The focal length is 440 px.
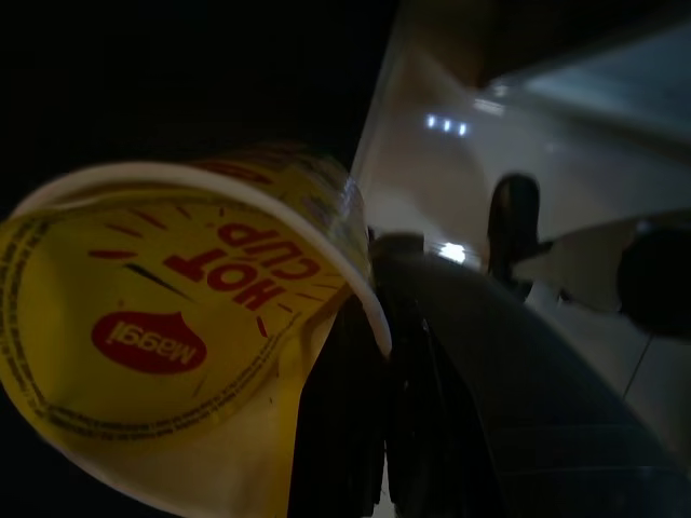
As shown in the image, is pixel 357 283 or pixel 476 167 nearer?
pixel 357 283

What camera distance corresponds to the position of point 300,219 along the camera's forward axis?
69 millimetres

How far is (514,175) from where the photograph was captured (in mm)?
686

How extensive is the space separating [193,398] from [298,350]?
0.102 feet

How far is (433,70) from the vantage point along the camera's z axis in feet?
2.179

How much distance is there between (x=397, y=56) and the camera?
65.8cm

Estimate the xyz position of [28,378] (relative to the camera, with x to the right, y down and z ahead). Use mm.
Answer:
(-66, 25, 90)

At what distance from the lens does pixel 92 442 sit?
0.330 feet

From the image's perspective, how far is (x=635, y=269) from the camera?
13.99 inches

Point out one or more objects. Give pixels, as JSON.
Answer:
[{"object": "yellow noodle cup", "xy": [173, 324]}]

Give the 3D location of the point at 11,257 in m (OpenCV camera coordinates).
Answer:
(-0.061, 0.000, 0.079)

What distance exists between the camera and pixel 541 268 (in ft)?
1.768

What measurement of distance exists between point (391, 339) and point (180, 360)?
0.219 ft

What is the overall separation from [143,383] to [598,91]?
0.667 m

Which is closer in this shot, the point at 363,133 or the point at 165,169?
the point at 165,169

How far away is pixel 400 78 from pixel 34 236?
2.155ft

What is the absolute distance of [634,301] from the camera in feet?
1.164

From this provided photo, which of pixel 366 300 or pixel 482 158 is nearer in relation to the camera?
pixel 366 300
